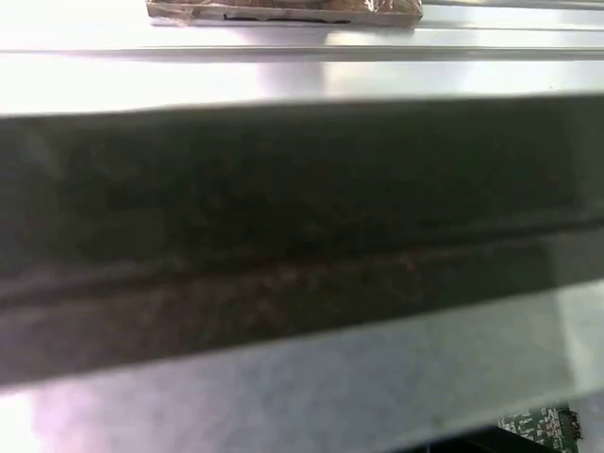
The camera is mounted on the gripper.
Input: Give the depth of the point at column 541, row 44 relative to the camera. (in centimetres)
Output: Depth: 25.7cm.
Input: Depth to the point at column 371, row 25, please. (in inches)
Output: Looks like 8.9in.
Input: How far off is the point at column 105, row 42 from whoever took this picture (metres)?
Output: 0.192m.
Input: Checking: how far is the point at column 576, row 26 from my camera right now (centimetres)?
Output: Approximately 26.7cm.
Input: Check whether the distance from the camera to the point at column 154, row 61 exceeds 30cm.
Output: no
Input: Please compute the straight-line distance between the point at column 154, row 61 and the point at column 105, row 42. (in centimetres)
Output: Straight line: 2.5cm.
